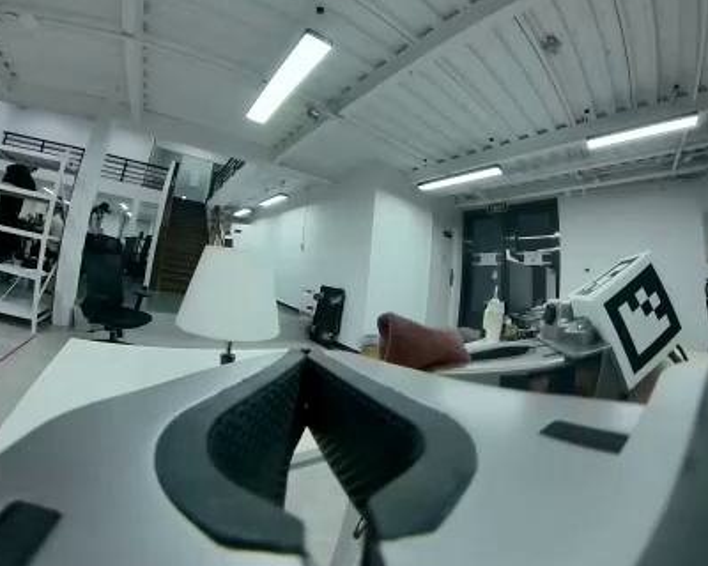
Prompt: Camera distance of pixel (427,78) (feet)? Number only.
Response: 6.5

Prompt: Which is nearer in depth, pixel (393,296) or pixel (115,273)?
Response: pixel (115,273)

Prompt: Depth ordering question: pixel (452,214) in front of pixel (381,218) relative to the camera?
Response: No

